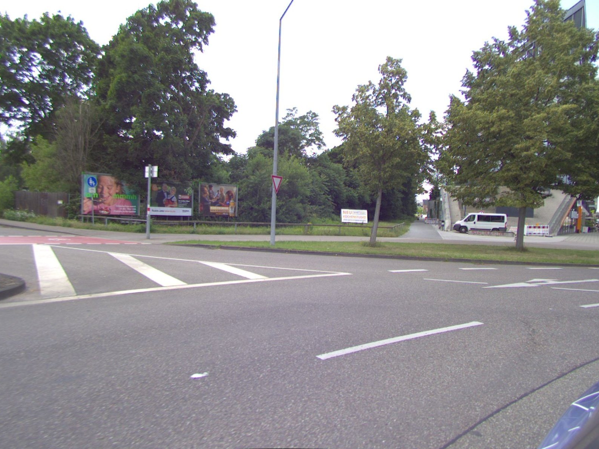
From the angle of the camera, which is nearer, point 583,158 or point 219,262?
point 219,262

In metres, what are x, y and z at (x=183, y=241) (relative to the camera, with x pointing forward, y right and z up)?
(16.29, -5.16, -0.72)

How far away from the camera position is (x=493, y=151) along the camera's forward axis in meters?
19.2

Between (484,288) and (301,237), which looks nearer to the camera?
(484,288)

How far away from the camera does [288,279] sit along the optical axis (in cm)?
842

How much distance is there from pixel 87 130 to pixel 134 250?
52.3 feet

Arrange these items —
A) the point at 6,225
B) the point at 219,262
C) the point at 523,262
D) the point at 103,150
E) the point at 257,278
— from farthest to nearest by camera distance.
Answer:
the point at 103,150 > the point at 6,225 > the point at 523,262 > the point at 219,262 > the point at 257,278

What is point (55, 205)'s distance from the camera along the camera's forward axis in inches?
934

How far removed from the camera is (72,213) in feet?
77.2

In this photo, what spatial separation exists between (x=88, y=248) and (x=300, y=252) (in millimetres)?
7746

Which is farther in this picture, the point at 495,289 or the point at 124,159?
the point at 124,159

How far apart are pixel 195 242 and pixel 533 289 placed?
40.2ft

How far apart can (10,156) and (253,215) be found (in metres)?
30.5

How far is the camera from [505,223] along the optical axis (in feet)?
126

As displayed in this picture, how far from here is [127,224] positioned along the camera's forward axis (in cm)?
2530

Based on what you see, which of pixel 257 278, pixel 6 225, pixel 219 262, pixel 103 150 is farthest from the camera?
pixel 103 150

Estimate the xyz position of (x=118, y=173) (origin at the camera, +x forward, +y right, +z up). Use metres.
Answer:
(24.37, -12.12, 3.25)

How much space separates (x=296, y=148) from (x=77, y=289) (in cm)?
4911

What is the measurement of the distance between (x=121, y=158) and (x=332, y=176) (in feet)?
107

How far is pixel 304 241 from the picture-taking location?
19283 mm

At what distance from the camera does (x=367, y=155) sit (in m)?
17.0

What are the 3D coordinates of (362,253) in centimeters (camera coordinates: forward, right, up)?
(1449, 242, -107)

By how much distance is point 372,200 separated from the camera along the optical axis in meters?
64.2
